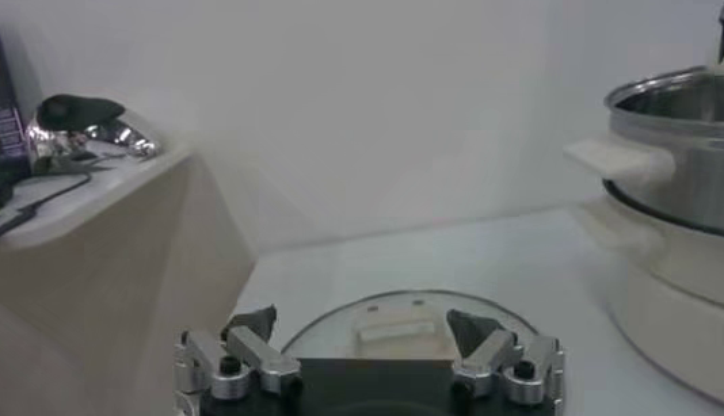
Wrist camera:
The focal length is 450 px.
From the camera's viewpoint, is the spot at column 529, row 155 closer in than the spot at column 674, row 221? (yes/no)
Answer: no
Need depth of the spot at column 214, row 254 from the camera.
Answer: 30.6 in
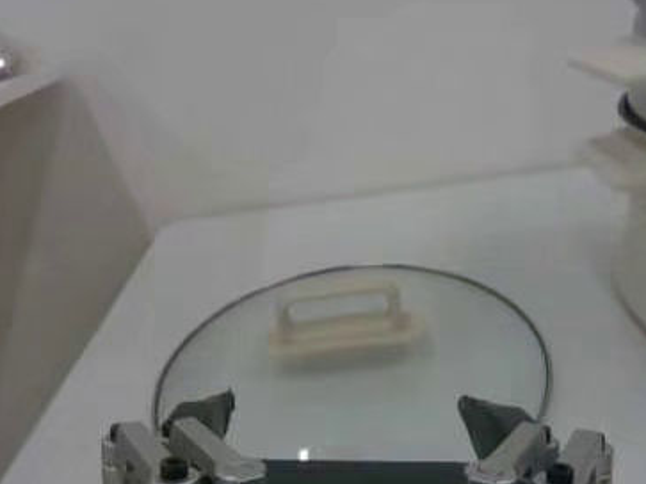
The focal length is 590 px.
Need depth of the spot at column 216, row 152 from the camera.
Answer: 27.9 in
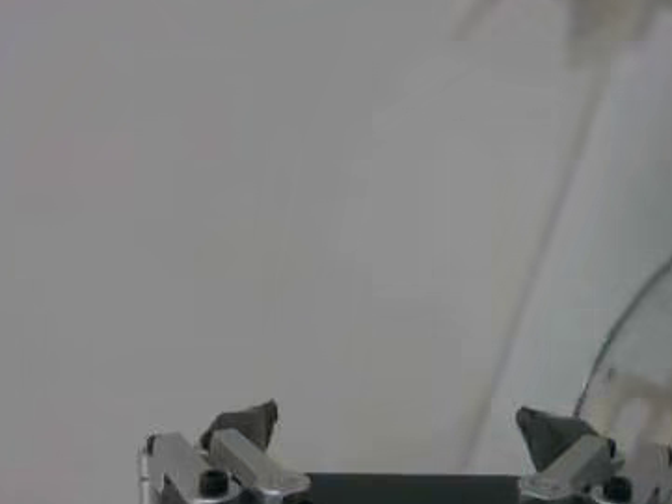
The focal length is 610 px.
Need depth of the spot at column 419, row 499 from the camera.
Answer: 6.2 in
